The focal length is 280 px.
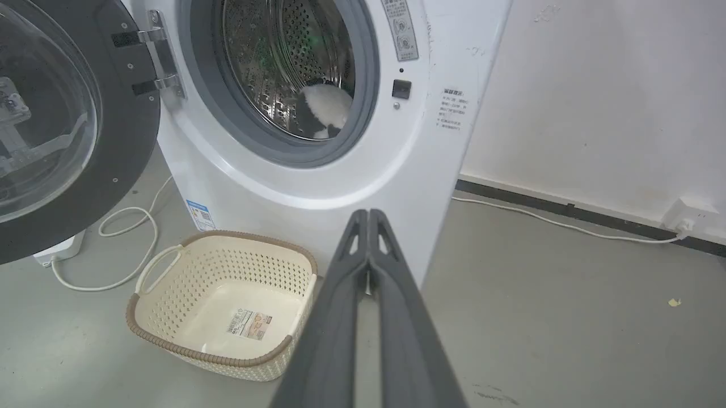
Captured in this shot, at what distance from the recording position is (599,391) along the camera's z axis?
1.666 feet

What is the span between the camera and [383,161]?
0.424 m

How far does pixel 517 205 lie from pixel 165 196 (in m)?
1.182

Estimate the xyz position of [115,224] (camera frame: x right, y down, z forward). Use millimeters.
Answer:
(-738, 66, 805)

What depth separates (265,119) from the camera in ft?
1.895

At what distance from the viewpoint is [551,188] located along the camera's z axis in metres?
0.859

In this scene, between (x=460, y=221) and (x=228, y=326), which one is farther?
(x=460, y=221)

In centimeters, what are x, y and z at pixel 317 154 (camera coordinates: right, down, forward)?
(-7.3, -8.0, 46.3)

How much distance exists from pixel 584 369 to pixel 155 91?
96.8 centimetres

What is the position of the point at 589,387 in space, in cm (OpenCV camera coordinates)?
(44.5, 36.2, 51.5)

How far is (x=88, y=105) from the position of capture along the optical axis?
38.3 centimetres

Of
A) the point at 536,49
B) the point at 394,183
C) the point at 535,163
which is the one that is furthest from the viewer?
the point at 535,163

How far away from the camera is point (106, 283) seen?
65.2cm

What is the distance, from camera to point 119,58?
398 mm

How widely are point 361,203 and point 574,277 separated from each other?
2.120 feet

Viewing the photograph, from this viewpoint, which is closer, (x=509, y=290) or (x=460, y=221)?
(x=509, y=290)

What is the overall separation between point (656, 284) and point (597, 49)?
2.065 feet

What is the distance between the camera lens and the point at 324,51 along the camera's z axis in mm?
728

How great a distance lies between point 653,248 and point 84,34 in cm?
138.4

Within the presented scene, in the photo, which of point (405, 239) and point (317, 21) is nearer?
point (405, 239)

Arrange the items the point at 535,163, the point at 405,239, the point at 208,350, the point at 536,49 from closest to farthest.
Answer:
the point at 405,239
the point at 208,350
the point at 536,49
the point at 535,163

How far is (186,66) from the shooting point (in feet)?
1.513

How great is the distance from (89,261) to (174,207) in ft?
0.825
